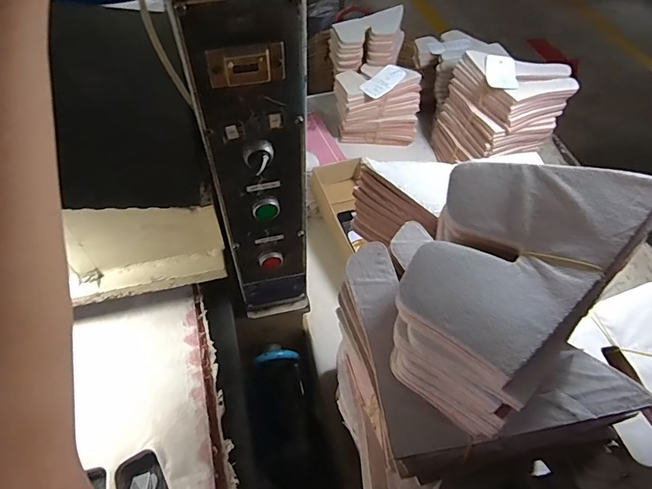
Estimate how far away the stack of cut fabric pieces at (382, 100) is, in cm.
98.6
